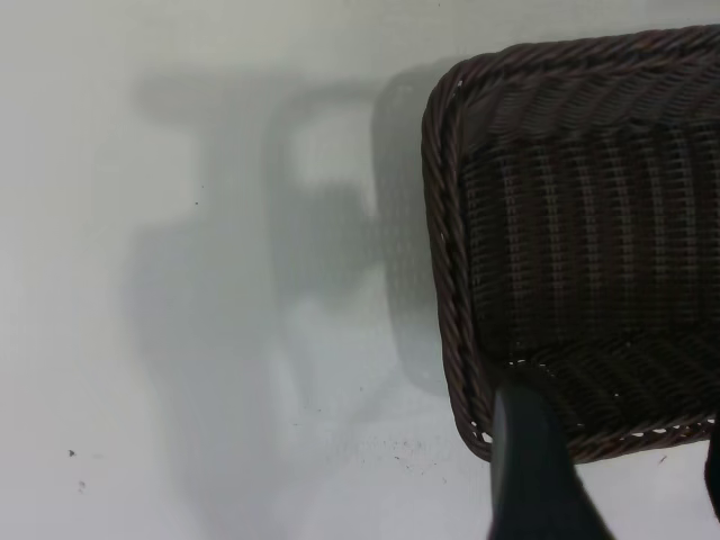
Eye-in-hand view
Euclidean distance the surface at (110, 239) to the surface at (609, 145) - 30.2 cm
the surface at (309, 248) depth - 41.7 cm
the surface at (110, 239) range from camera - 40.0 cm
the surface at (332, 344) distance from viewpoint - 42.8 cm
